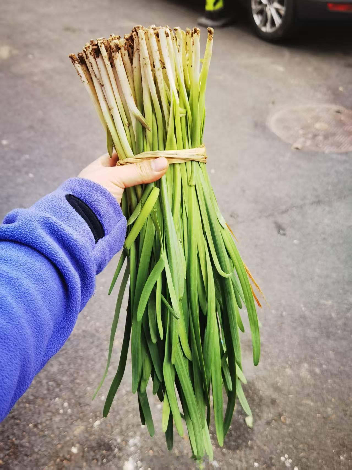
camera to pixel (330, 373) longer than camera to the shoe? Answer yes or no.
no

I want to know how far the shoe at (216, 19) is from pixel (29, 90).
The direct distance between the shoe at (216, 19) and pixel (29, 90) works out to 1.59 meters.

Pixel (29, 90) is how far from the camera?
From where the picture was taken, pixel (29, 90) is about 3.54 meters away.

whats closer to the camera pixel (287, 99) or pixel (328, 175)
Comparing how far pixel (287, 99) and pixel (328, 175) are from the camera, the nearer is pixel (328, 175).

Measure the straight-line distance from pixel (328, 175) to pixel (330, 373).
Taking depth into account, pixel (328, 175) and pixel (330, 373) are 1.13 meters apart.

